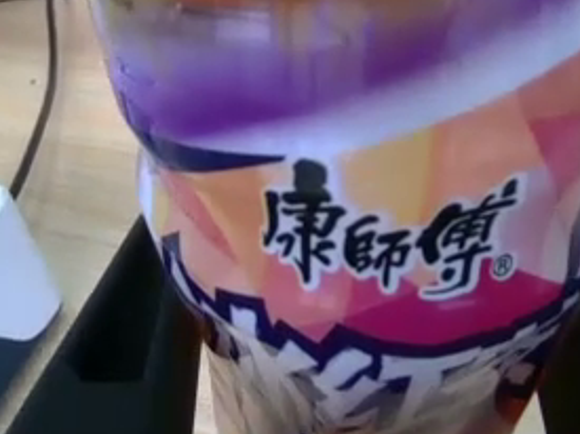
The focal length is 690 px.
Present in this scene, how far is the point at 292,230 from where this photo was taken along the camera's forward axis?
70mm

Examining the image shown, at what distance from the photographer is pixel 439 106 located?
0.200 feet

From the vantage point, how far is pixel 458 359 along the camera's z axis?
81 mm

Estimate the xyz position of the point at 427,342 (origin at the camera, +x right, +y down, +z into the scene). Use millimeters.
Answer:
(15, 14, 78)

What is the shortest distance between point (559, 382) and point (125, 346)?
0.060 m

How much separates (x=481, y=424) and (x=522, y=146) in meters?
0.045

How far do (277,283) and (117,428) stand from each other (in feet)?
0.079

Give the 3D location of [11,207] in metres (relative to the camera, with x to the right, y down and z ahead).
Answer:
(-0.100, -0.003, 0.254)

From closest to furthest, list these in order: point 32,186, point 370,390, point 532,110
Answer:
point 532,110 → point 370,390 → point 32,186

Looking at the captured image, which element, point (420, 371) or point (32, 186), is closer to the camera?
point (420, 371)

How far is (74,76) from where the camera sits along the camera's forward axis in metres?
0.444

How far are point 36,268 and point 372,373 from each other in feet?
0.719

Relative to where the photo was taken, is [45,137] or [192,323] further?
[45,137]

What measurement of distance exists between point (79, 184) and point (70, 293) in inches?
3.07

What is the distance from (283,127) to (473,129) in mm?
17

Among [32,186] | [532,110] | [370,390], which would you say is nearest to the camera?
[532,110]

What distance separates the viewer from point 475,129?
63mm

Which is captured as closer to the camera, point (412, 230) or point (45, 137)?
point (412, 230)

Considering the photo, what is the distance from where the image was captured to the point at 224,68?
0.060 metres

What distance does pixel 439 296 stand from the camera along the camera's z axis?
0.243 ft

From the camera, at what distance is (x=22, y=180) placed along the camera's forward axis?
35.6 cm

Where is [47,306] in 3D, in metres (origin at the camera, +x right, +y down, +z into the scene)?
(-0.097, 0.036, 0.283)

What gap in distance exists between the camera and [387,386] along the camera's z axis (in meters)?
0.082
